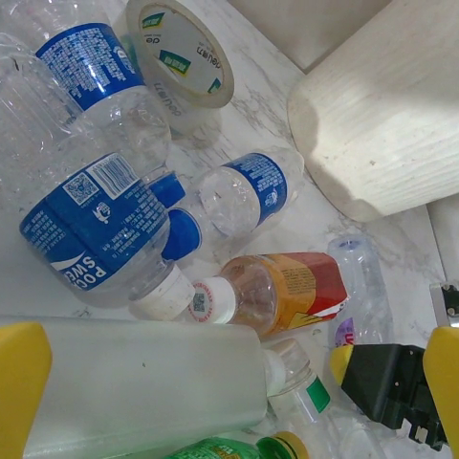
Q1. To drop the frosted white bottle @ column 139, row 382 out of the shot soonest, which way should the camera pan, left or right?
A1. right

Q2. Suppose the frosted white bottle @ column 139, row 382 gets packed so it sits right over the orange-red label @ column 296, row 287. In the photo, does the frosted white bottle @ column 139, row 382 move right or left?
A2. right

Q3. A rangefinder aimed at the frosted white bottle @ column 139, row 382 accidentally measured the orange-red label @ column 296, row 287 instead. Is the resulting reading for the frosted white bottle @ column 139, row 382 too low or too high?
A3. too high

